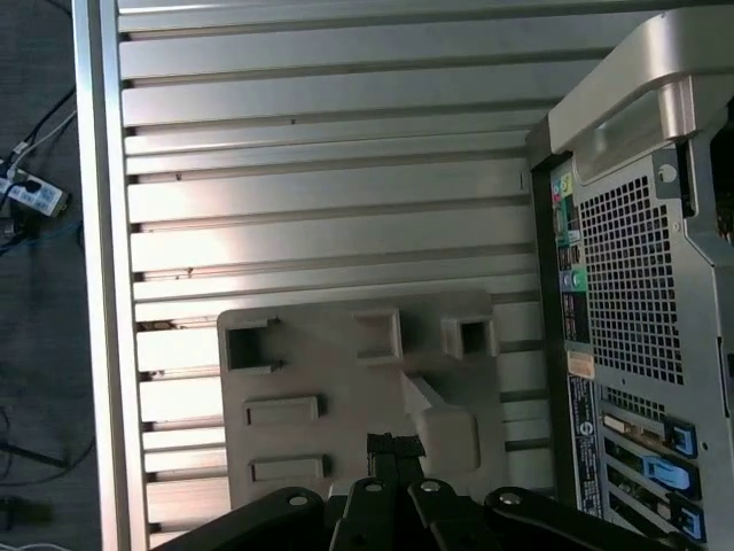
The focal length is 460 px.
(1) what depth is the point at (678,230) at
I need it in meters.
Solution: The depth is 0.219 m.
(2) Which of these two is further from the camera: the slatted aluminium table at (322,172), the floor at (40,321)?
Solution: The more distant is the floor.
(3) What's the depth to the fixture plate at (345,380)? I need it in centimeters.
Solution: About 35.6 cm from the camera.
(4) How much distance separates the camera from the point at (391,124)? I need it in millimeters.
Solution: Close to 373 mm.
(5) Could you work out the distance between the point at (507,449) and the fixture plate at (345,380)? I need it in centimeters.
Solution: approx 14.2 cm
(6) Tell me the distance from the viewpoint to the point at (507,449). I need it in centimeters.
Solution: About 36.4 cm from the camera.
